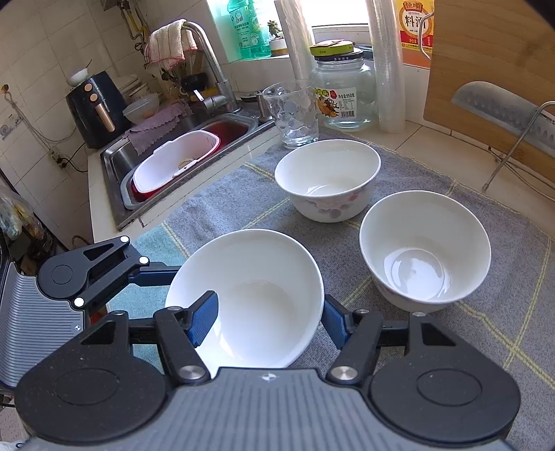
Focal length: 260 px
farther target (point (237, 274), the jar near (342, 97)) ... the jar near (342, 97)
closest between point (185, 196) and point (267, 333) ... point (267, 333)
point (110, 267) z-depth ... 179mm
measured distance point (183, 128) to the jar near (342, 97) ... 713mm
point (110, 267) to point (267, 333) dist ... 132mm
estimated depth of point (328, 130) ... 409mm
